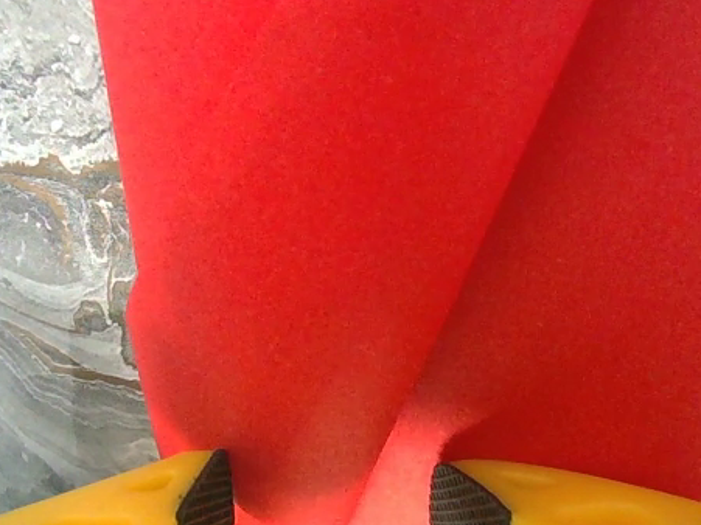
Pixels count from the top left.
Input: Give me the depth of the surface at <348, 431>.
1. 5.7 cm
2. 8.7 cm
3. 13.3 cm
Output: 2.
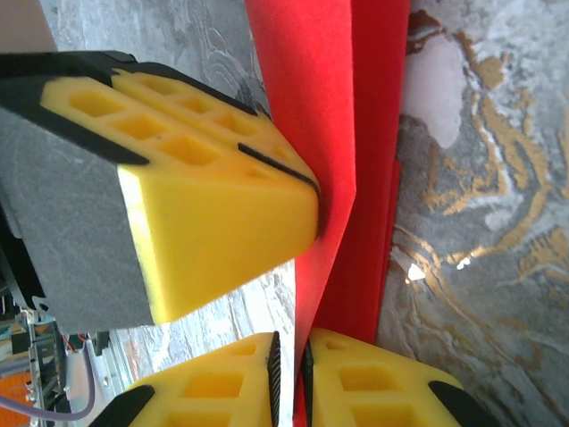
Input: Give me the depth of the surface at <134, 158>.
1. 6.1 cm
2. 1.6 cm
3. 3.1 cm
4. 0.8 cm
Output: 1.
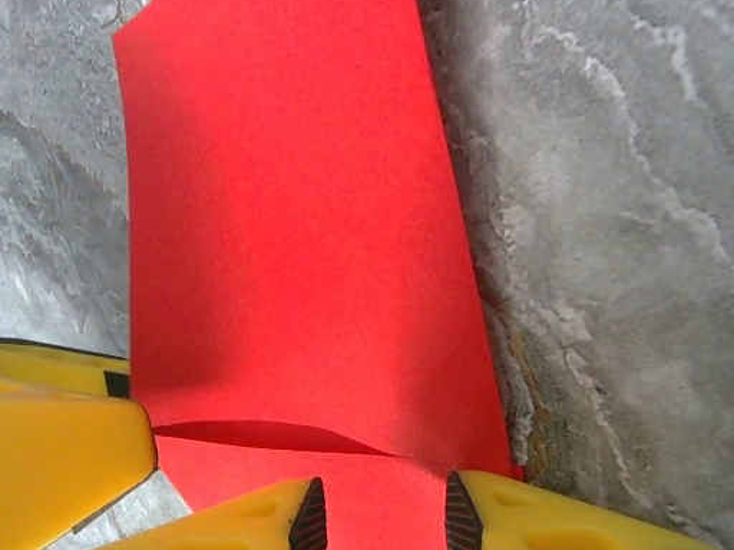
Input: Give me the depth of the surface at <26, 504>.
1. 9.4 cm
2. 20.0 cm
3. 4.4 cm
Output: 1.
